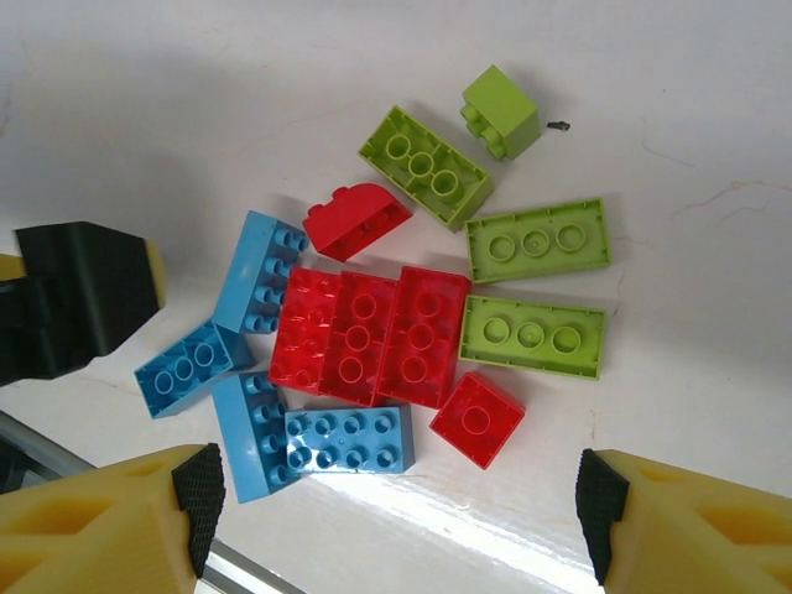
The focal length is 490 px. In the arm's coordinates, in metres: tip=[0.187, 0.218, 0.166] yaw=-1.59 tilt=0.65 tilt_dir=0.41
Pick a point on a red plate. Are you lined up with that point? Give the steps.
Red plate: at (369, 335)
Going straight down, the gripper lands at: (489, 405)
Error right in the image ~ -0.058 m
Error up in the image ~ 0.032 m
Image right, in the arm's axes = (cos(yaw), sin(yaw)) = (cos(-1.59), sin(-1.59)) = (-0.019, -1.000)
Image up, in the arm's axes = (-sin(yaw), cos(yaw)) = (1.000, -0.019)
Move = error right * image right + error up * image up = -0.058 * (-0.019, -1.000) + 0.032 * (1.000, -0.019) = (0.033, 0.057) m
Target = tip + move = (0.187, 0.218) + (0.033, 0.057) = (0.220, 0.275) m
Length of the move = sqrt(0.033**2 + 0.057**2) = 0.066 m
Lined up (within 0.02 m)? 0.066 >= 0.02, so no
